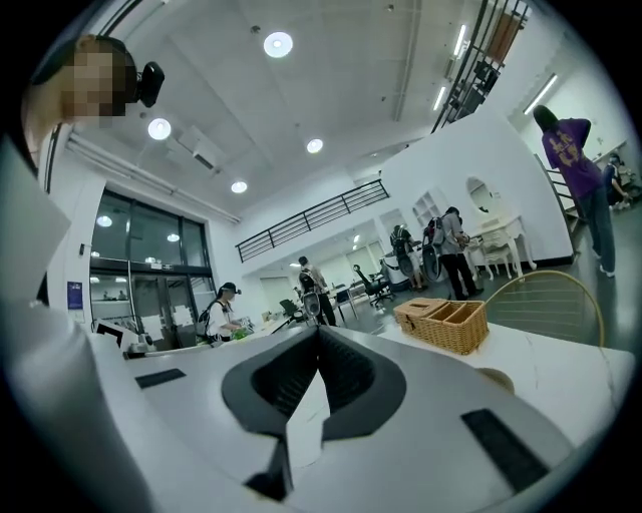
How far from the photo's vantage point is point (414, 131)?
4.768 meters

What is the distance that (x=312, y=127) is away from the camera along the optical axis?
4407 mm

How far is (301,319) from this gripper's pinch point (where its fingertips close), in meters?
3.511

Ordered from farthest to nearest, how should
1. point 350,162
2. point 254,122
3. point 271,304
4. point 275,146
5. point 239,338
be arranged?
point 271,304, point 350,162, point 275,146, point 254,122, point 239,338

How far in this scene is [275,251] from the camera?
5233 mm

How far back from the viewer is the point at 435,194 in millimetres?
2466

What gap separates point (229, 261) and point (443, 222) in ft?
19.693

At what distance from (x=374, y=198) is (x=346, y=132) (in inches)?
119.34

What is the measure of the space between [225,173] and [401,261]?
6.312 meters

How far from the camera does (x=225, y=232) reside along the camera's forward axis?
5.271m

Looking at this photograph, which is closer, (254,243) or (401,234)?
(401,234)

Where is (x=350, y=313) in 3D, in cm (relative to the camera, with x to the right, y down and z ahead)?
(77.4, 160.2, 381.5)

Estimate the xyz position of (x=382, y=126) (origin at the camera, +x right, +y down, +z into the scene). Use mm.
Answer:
(2555, -5275, 4967)

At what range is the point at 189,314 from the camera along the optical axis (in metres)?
3.008

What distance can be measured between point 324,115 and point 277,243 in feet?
15.826

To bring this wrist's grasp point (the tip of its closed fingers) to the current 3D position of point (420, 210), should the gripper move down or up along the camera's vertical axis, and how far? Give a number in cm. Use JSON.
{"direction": "up", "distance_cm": 102.8}

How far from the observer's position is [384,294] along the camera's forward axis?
12.843ft

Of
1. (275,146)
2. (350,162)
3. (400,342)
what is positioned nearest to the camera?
(400,342)

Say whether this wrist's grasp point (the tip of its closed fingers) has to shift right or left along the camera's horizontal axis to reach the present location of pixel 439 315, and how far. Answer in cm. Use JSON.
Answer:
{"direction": "right", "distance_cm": 37.3}

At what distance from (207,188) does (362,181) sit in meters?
6.663

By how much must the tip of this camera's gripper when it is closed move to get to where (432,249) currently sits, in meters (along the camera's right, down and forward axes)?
(1.457, -0.091, 1.604)

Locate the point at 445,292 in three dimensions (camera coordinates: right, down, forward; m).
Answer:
(2.146, 0.678, 2.134)

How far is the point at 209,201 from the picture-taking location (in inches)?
188.64

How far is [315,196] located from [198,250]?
14.773 feet

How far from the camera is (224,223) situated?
5368 mm

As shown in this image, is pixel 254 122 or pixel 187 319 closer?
pixel 187 319
